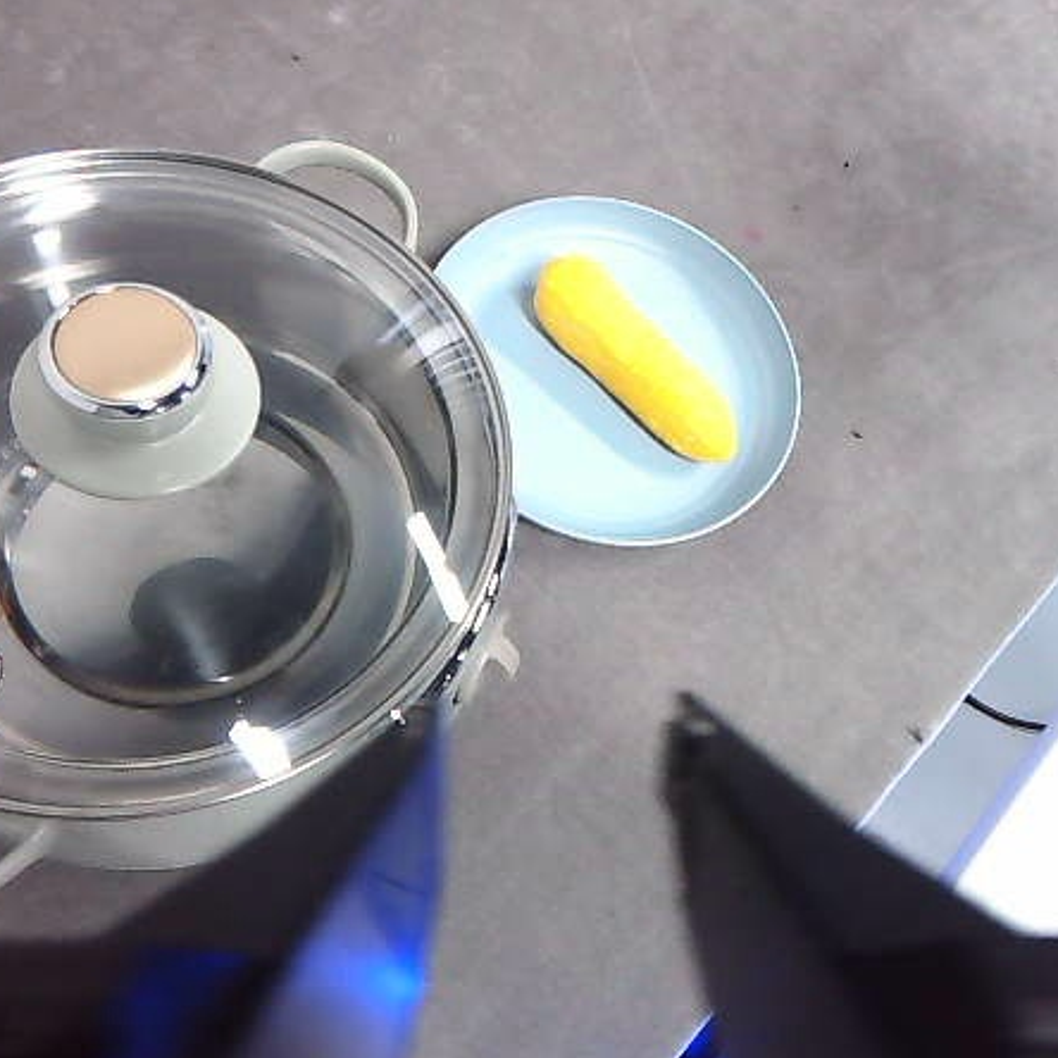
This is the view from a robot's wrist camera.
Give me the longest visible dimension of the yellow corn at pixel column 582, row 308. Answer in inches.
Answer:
5.3 inches.
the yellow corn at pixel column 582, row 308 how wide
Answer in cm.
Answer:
3.7 centimeters.
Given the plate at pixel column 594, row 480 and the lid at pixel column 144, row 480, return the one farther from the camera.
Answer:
The plate.
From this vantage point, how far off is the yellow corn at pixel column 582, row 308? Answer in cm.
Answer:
53.4 centimeters.
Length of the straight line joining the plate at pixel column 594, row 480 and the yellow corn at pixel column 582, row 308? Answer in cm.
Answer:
8.5 centimeters.
